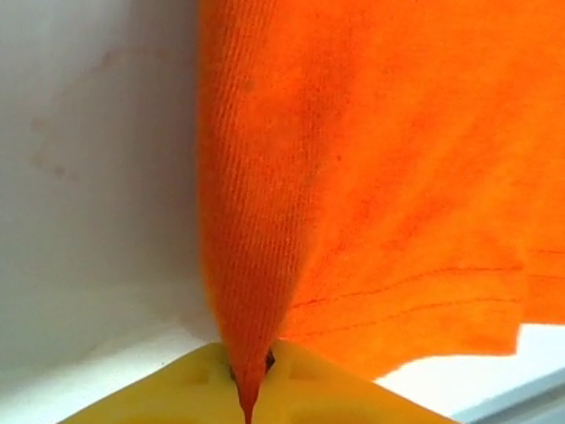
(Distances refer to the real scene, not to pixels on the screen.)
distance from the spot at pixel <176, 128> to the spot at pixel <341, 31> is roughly 1.2in
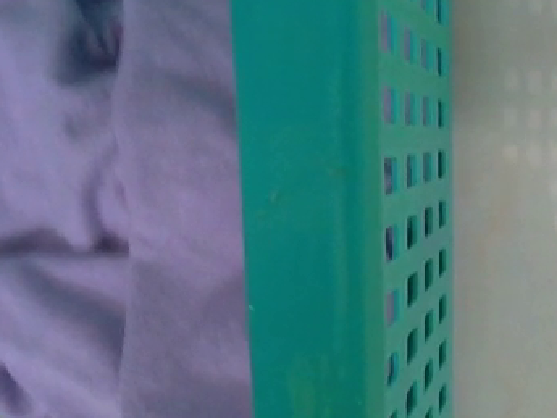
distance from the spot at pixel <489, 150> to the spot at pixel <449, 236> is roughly 0.9in
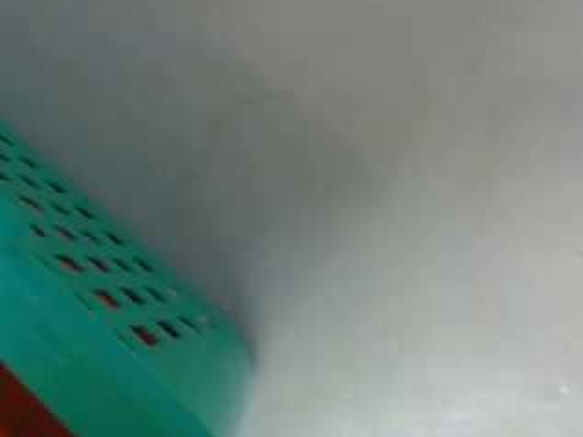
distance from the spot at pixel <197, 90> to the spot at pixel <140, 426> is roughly 4.8in
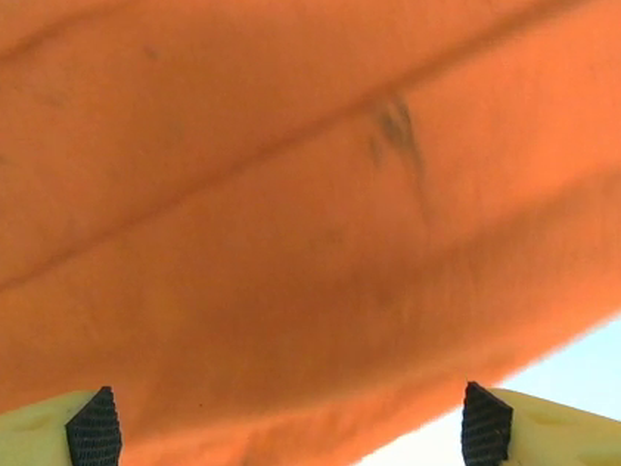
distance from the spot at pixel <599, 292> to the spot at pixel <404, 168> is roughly 2.2in
